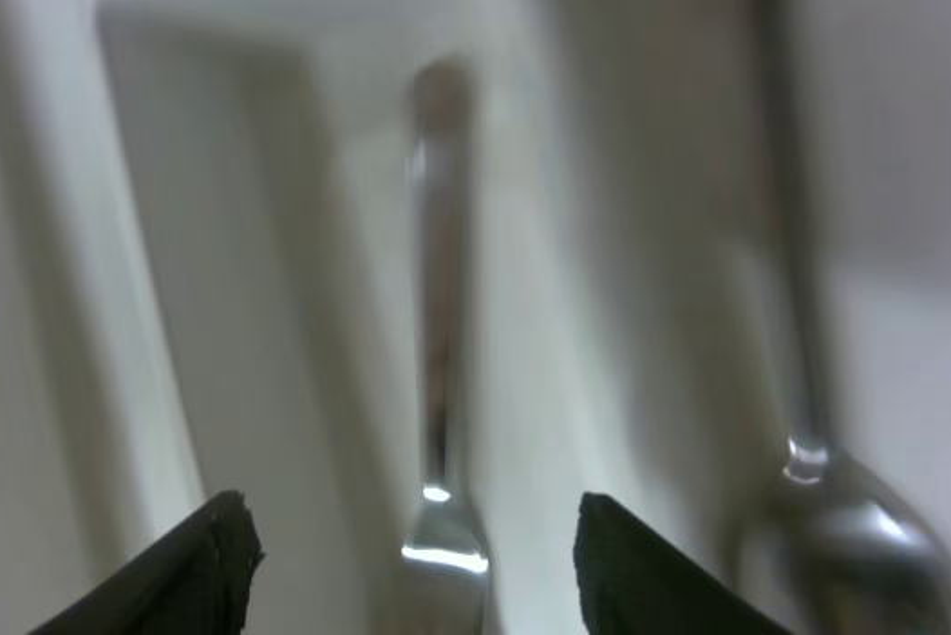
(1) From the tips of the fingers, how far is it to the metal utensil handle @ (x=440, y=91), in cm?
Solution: 12.1cm
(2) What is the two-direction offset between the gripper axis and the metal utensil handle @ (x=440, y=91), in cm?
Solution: right 0.8cm / up 5.8cm
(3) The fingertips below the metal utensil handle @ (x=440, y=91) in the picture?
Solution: yes
